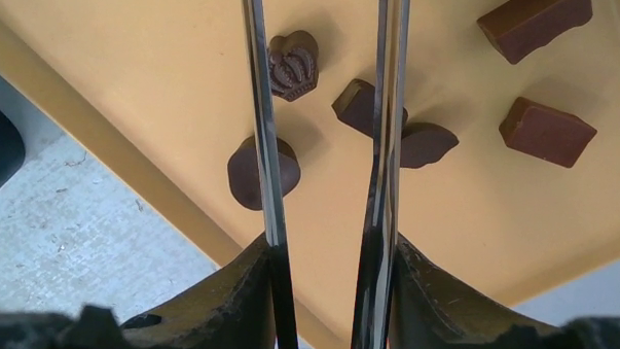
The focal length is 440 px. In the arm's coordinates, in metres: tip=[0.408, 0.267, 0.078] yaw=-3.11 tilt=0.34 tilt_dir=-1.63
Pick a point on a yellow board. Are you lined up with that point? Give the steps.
Yellow board: pixel (99, 16)
Where the gripper would land: (326, 144)
Error right in the picture ≈ -0.088 m
Error up in the picture ≈ 0.060 m
Picture right, in the arm's axes = (cos(yaw), sin(yaw)) = (cos(-3.11), sin(-3.11)) = (-1.000, -0.032)
Picture up, in the arm's axes = (-sin(yaw), cos(yaw)) = (0.032, -1.000)
Move = error right × picture right + error up × picture up = -0.088 × (-1.000, -0.032) + 0.060 × (0.032, -1.000) = (0.090, -0.057) m
New position = tip + move = (0.408, 0.267) + (0.090, -0.057) = (0.498, 0.210) m
Length of the move = √(0.090² + (-0.057)²) = 0.107 m
Lined up (within 0.02 m)? 0.107 ≥ 0.02, so no
